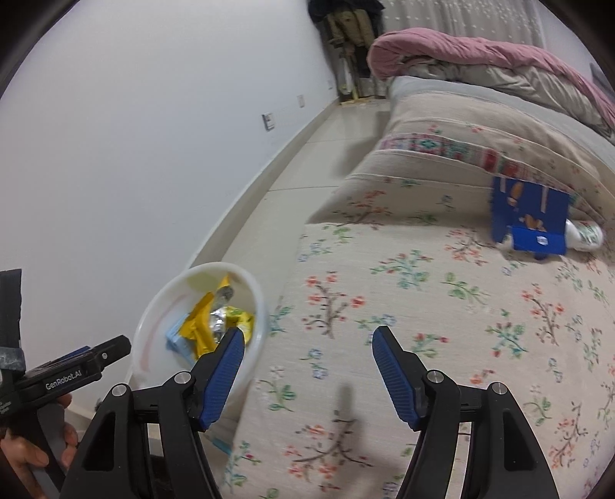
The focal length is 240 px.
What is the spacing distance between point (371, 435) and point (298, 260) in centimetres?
17.0

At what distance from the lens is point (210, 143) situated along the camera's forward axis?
674 mm

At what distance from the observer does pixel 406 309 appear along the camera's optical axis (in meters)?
0.174

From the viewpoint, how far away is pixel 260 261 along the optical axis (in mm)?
727

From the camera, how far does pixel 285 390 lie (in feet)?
0.504

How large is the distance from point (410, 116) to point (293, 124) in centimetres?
123.5

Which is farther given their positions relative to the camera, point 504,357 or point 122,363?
point 122,363

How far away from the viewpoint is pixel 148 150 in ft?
1.534

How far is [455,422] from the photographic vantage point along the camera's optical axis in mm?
50

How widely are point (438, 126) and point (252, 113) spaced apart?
948 mm

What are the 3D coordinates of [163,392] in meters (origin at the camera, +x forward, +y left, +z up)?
(0.062, 0.050, -0.042)

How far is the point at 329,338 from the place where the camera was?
0.570 feet

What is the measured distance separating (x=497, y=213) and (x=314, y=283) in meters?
0.198

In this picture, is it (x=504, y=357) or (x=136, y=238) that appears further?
(x=136, y=238)

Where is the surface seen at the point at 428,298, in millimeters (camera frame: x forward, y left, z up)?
(174, -97, -23)

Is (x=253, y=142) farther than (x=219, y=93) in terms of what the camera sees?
Yes

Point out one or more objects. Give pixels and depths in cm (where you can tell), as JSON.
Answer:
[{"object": "torn blue box", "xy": [527, 219]}, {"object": "white bottle", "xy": [584, 234]}, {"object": "pink quilt", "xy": [481, 50]}, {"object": "bin", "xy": [162, 326], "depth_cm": 27.4}]

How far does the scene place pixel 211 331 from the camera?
24.1 cm
